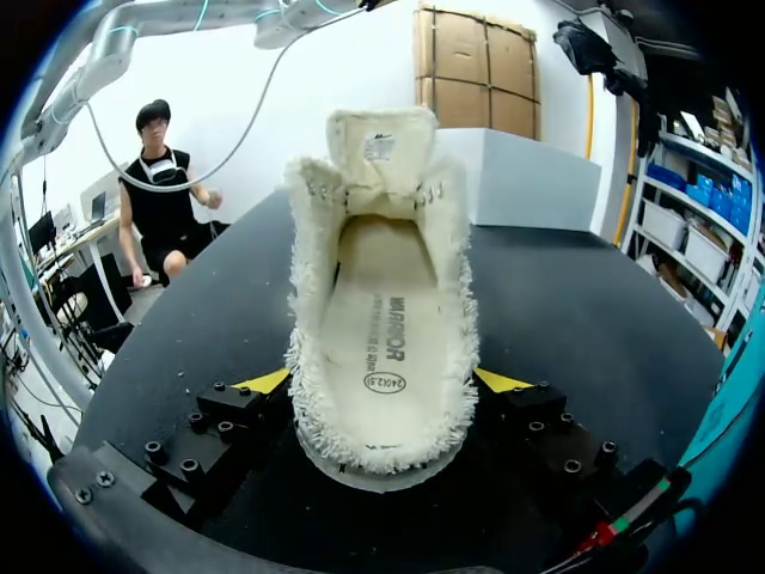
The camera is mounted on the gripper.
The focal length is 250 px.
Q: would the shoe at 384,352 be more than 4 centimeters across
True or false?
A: True
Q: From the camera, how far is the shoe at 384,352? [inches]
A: ~4.5 inches
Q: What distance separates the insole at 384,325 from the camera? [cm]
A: ~12.8 centimeters
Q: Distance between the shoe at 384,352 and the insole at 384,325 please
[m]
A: ~0.017 meters
